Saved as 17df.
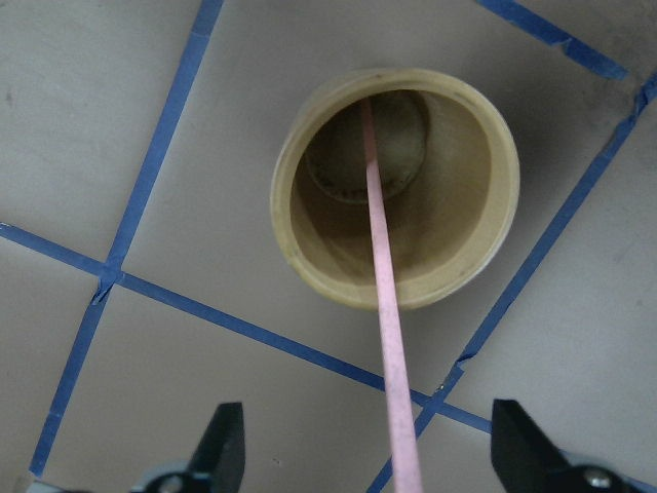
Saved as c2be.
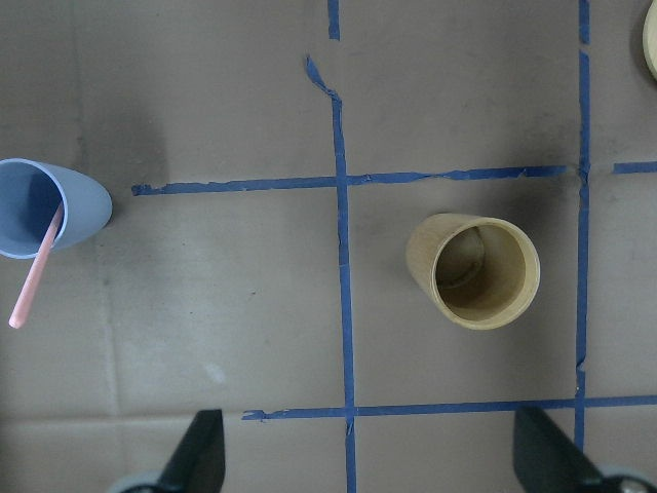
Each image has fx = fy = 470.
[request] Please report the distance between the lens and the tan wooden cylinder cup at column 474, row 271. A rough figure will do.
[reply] 18 inches.
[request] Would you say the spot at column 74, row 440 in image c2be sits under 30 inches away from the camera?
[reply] yes
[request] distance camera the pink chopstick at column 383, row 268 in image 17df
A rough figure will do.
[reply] Depth: 7 inches.
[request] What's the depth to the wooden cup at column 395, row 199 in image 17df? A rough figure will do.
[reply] Estimated at 11 inches.
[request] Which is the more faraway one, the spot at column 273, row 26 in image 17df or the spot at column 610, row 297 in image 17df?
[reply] The spot at column 610, row 297 in image 17df is further.
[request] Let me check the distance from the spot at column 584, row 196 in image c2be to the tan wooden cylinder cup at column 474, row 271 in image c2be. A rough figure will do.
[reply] About 5 inches apart.
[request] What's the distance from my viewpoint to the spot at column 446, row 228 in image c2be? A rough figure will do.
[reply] I'd estimate 15 inches.
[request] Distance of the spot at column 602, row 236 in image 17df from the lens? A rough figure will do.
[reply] The spot at column 602, row 236 in image 17df sits about 12 inches away.
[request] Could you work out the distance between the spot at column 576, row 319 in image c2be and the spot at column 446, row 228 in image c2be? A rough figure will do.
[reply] It comes to 8 inches.
